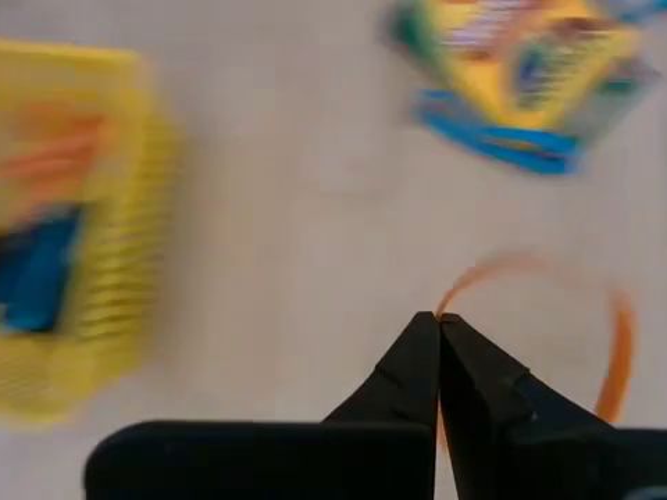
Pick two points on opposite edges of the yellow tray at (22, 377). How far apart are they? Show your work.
Physical size ≈ 14.8 cm
Edges: (58, 46), (58, 420)
Size in the image = 420 - 46 = 374 px
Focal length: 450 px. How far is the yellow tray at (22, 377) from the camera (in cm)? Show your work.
Depth = focal length × physical size / size in the image = 450 × 14.8 / 374 = 17.8 cm
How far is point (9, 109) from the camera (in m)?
0.229
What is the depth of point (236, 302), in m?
0.223
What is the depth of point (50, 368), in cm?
20.5
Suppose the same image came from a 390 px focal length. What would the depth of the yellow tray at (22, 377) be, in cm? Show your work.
Depth = focal length × physical size / size in the image = 390 × 14.8 / 374 = 15.4 cm
